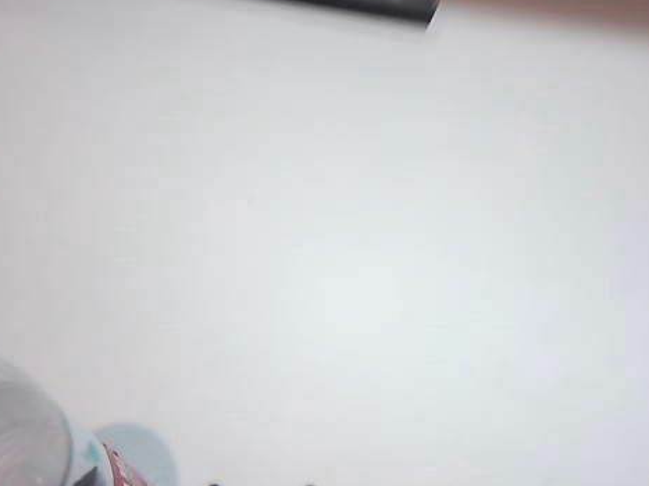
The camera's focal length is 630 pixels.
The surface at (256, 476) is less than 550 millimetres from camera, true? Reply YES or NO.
YES
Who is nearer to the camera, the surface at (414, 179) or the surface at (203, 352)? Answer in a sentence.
The nearer one is the surface at (203, 352).
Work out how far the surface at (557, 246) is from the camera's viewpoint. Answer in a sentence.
That's 399 millimetres.
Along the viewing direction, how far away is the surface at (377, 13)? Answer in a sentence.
It's about 559 millimetres away.
